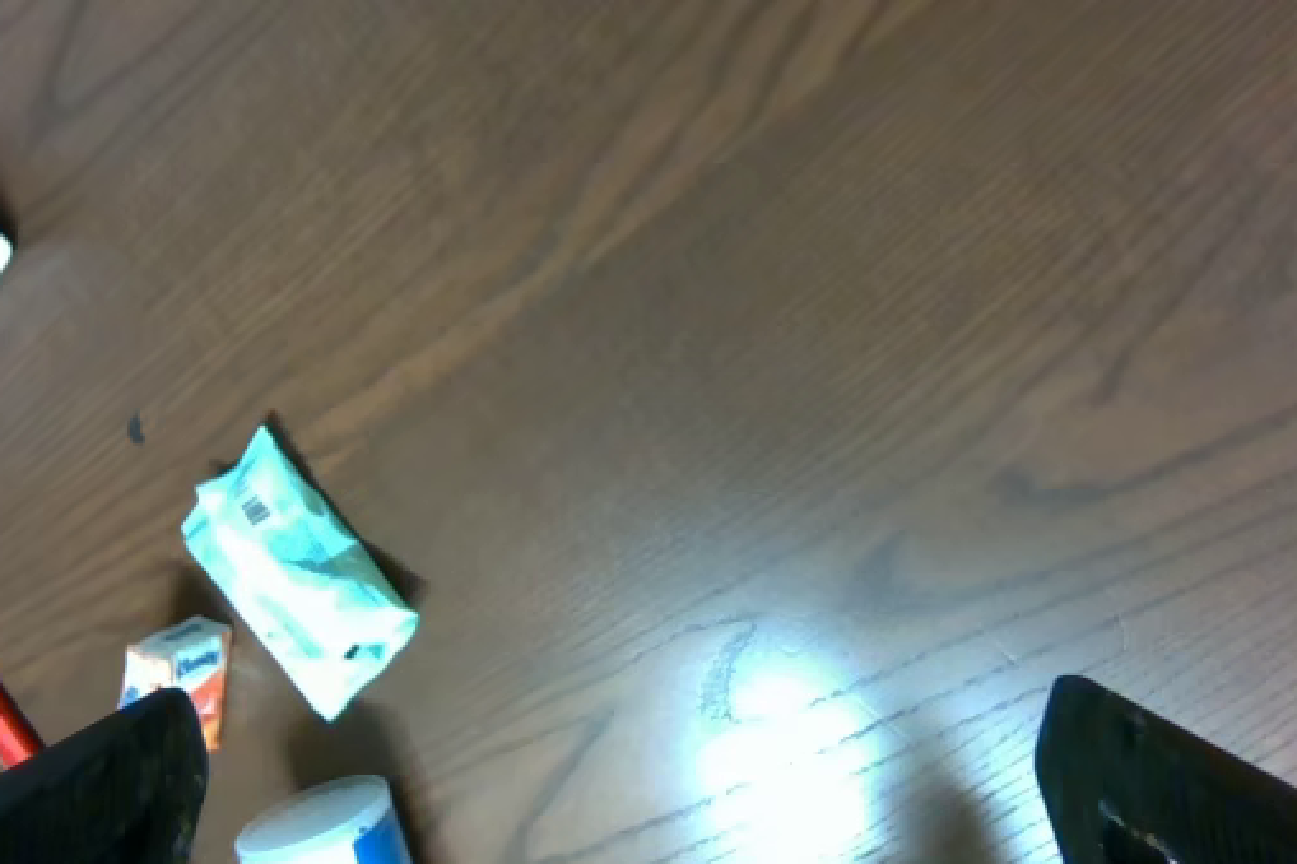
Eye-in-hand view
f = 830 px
**Jaw opening for the packet at (x=294, y=572) (cm)?**
Approximately 7.2 cm

**From the image, estimate how long the packet at (x=294, y=572) really is. Answer in cm.**
Approximately 13.0 cm

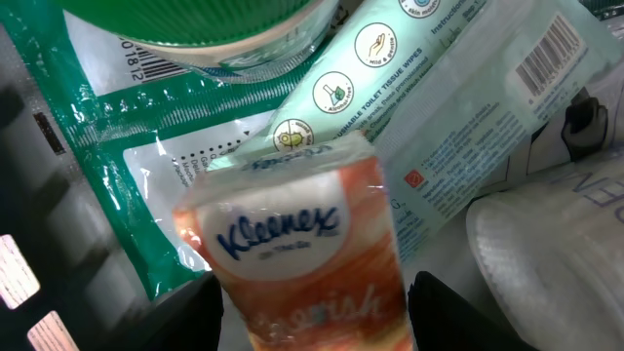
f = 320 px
**From the image, estimate how long the barcode at (x=551, y=57) really is. Answer in cm.**
Approximately 2.4 cm

